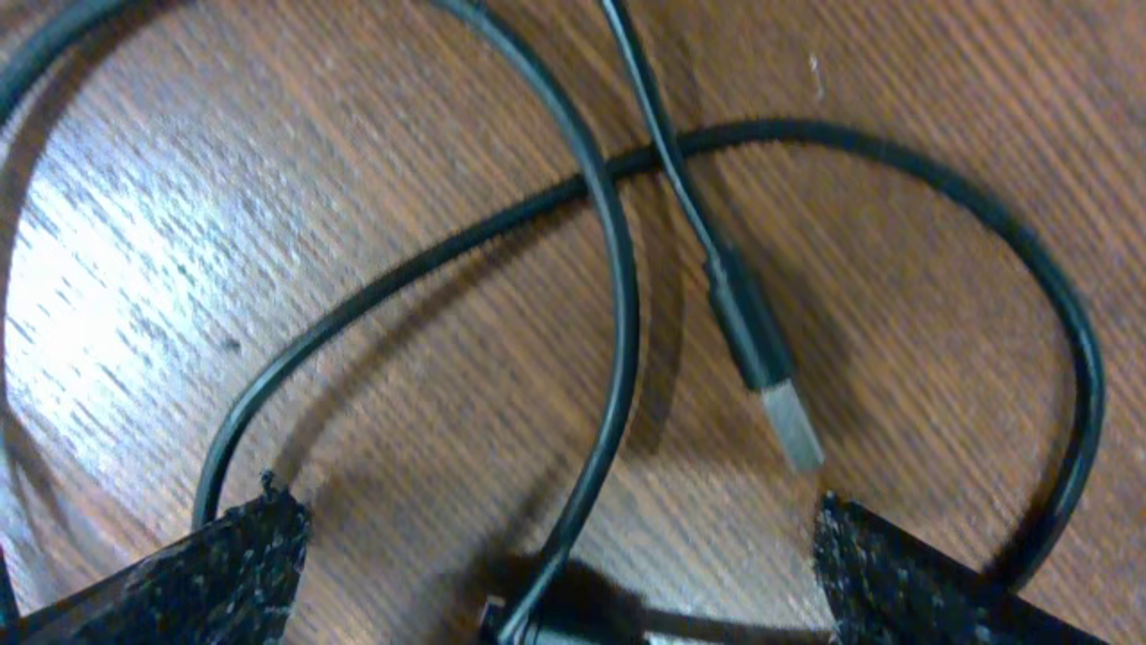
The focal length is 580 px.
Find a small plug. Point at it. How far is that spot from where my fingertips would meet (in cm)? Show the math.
Where the fingertips would meet: at (568, 529), depth ≈ 9.5 cm
Small plug: at (758, 346), depth ≈ 8.9 cm
Forward = object depth - fingertip depth = 8.9 - 9.5 = -0.6 cm
Right of the fingertips ≈ 2.9 cm
Down from the fingertips ≈ -3.0 cm
Distance = √(forward² + right² + down²) = √((-0.6)² + 2.9² + (-3.0)²) = 4.2 cm
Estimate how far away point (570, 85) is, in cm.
9.0
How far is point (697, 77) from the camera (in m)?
0.09
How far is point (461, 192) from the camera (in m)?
0.09
